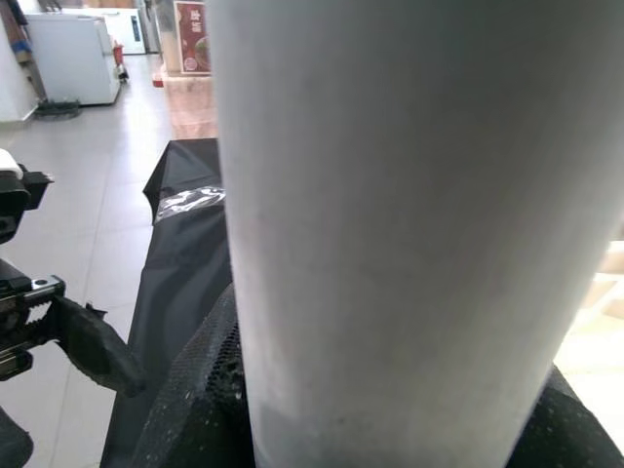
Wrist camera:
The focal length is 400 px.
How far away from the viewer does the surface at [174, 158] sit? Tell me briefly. The camera is separated from the surface at [174, 158] by 54.9cm.
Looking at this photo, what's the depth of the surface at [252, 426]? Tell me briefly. The surface at [252, 426] has a depth from the camera of 6.6cm.
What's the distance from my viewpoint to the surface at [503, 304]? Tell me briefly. The distance between the lens and the surface at [503, 304] is 5.0cm.
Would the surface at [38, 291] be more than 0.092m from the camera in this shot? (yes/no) yes
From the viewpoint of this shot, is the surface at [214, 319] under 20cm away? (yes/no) yes
